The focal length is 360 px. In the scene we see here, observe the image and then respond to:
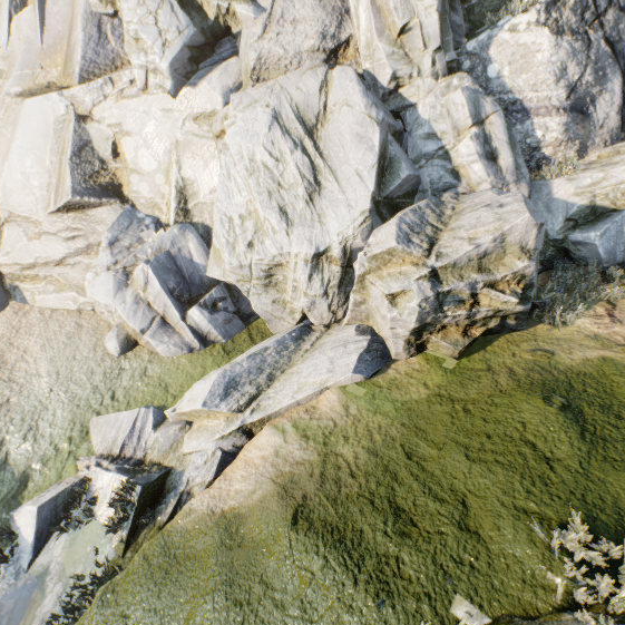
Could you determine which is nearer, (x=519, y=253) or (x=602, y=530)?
(x=602, y=530)

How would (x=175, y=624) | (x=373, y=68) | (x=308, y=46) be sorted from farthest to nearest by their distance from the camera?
(x=308, y=46) > (x=373, y=68) > (x=175, y=624)

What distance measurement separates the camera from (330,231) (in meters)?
8.20

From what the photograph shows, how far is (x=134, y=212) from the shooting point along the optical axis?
441 inches

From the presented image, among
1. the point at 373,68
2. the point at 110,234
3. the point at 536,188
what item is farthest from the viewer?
the point at 110,234

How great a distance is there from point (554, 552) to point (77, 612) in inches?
293

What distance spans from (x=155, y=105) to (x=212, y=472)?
11059 millimetres

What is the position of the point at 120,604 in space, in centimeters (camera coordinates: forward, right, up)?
(524, -293, -446)

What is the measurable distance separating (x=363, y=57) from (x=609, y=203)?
6.83 metres

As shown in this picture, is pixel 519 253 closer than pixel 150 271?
Yes

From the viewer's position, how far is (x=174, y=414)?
7990mm

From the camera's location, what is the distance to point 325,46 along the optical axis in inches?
393

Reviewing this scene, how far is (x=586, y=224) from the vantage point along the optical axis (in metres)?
7.73

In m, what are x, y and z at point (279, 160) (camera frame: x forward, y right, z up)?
(8.91, -0.82, 3.69)

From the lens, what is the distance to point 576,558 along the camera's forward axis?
3.78 metres

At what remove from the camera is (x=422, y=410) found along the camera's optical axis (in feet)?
20.8

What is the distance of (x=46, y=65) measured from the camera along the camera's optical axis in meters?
13.1

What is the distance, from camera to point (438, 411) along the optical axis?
620 centimetres

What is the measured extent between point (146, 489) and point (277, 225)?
20.7ft

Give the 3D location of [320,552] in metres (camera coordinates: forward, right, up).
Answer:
(4.69, 0.11, -3.26)

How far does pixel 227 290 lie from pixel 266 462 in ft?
17.2

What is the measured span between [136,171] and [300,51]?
6042 mm

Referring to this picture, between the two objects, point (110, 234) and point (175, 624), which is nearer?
point (175, 624)
